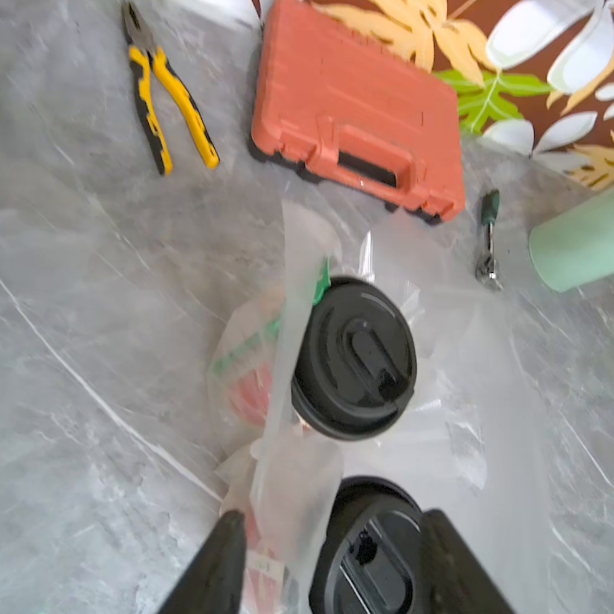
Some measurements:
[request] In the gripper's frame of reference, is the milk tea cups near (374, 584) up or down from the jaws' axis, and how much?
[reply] down 11.2 centimetres
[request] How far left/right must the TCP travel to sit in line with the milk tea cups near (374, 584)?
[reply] right 2.0 centimetres
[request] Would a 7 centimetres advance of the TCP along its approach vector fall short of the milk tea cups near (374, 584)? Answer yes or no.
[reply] no
